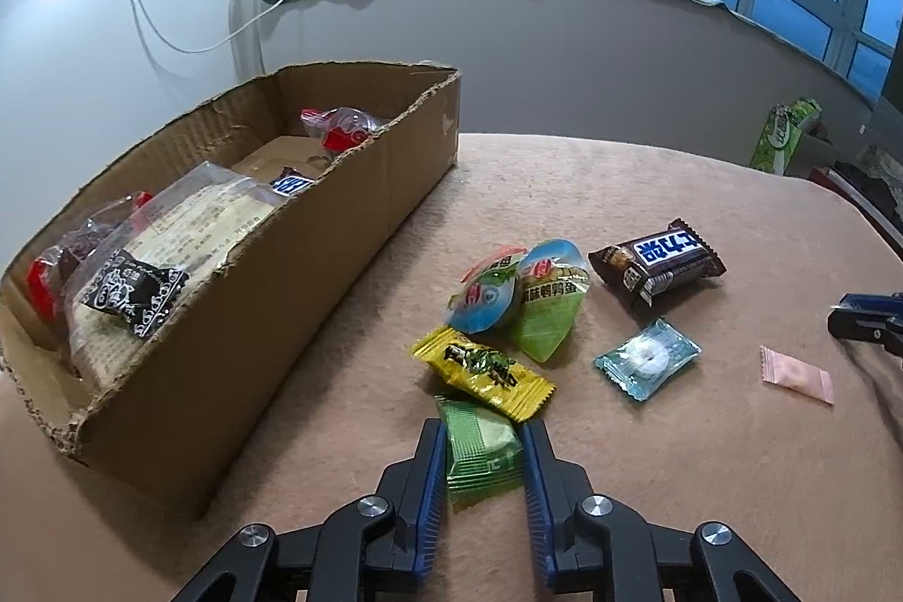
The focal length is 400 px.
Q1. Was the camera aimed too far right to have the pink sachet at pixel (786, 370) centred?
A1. no

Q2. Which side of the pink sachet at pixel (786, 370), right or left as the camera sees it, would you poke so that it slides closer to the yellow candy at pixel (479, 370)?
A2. right

